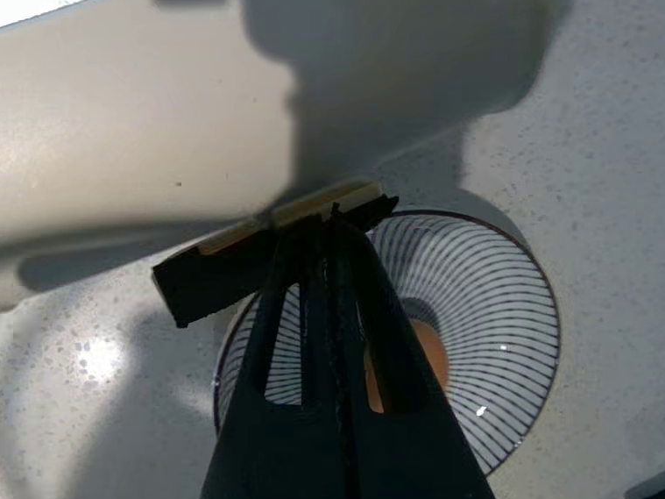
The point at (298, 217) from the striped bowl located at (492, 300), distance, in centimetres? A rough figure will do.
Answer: That's roughly 21 centimetres.
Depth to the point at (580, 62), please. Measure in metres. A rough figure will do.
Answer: That's 0.29 metres.
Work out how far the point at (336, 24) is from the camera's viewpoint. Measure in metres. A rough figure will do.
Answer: 0.09 metres, roughly.
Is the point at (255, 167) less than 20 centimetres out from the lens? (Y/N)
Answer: Y
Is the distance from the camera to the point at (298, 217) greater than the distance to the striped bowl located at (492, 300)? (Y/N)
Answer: N
